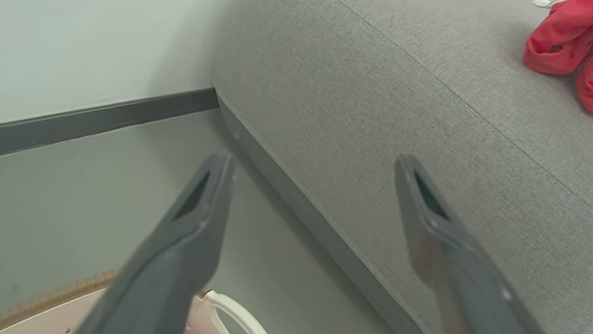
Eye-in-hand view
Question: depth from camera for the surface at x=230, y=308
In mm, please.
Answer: Close to 337 mm.

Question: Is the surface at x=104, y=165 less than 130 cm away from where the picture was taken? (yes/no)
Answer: Yes

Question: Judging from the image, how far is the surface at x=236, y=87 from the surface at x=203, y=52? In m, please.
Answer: My estimate is 0.120 m.

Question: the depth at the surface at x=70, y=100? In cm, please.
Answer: The camera is 54.2 cm from the surface at x=70, y=100.

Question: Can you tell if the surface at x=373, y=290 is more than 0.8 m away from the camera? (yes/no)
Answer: No

